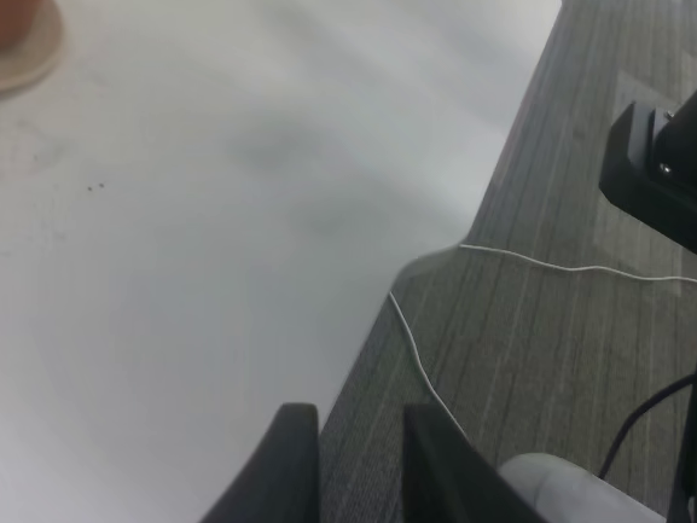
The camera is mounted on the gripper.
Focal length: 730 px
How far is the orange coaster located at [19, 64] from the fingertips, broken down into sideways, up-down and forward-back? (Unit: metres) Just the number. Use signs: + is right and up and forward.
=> [-0.144, +0.022, +0.223]
